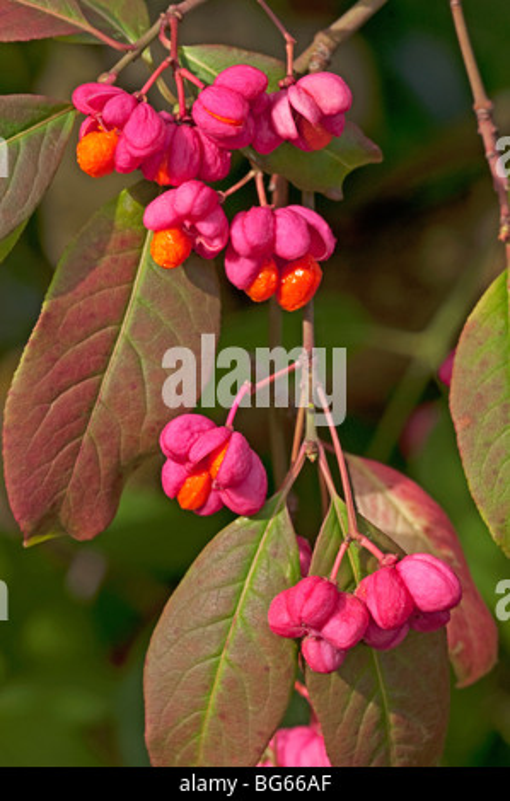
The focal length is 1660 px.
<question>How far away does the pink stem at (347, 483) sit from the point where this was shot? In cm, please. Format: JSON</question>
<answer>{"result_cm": 22.0}</answer>
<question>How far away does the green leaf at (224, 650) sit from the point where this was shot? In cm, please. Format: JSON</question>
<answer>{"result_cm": 22.3}</answer>
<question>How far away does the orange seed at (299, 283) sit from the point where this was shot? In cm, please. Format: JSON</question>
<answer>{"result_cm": 21.4}</answer>
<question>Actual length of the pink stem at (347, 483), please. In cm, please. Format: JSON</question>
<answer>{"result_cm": 2.4}</answer>
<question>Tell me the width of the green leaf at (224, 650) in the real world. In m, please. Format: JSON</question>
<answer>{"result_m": 0.019}</answer>
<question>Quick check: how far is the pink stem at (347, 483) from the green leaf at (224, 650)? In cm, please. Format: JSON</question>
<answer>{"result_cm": 2.8}</answer>
